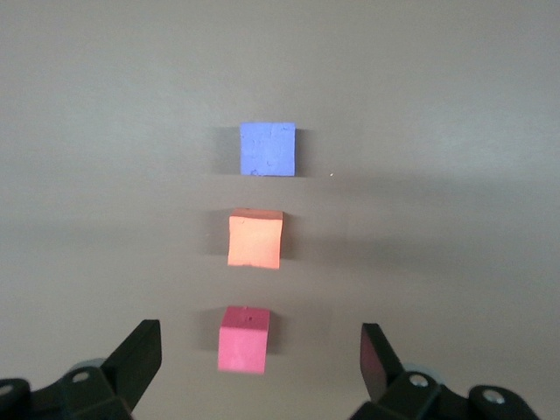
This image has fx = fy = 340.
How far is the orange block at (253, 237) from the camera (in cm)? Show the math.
Physical span ≈ 6.0 cm
Endpoints: (230, 236), (280, 240)
Span in pixels = √((280 − 230)² + (240 − 236)²) = 50 px
Distance from the camera = focal length × physical span / span in pixels = 340 × 6.0 / 50 = 40.8 cm
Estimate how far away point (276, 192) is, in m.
0.451
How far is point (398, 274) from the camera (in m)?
0.469
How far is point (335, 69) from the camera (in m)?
0.422
